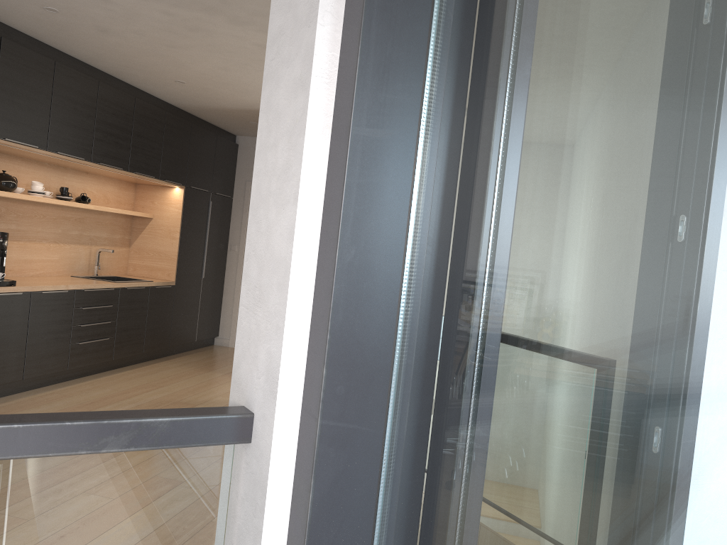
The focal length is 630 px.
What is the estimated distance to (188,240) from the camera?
23.2 feet

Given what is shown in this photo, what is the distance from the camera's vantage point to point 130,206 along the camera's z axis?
22.8 ft

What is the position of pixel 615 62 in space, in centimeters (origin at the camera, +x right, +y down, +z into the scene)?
(28, -23, 69)

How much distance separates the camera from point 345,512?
3.20 ft

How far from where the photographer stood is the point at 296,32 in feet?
3.31

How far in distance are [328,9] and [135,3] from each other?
3.27 meters

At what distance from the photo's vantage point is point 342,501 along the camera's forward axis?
97 centimetres

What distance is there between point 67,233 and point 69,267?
33 centimetres

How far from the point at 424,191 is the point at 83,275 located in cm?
609

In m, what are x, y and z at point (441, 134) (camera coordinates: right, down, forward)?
(0.12, -0.21, 0.94)

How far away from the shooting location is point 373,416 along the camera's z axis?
99 cm

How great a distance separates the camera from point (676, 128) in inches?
24.5

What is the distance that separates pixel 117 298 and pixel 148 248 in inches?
45.8

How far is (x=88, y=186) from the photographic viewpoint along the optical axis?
6241 mm

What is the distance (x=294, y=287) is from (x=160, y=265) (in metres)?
6.35

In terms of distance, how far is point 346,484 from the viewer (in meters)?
0.97

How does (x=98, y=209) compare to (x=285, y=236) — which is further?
(x=98, y=209)

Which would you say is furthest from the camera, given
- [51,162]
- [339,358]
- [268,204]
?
[51,162]

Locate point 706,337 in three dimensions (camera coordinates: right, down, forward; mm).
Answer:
(317, 60, 582)

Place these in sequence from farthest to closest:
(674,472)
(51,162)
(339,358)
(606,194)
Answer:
(51,162) > (339,358) > (606,194) > (674,472)

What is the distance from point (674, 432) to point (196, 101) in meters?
6.28

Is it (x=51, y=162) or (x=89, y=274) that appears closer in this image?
(x=51, y=162)

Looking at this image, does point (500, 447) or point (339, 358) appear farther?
point (339, 358)
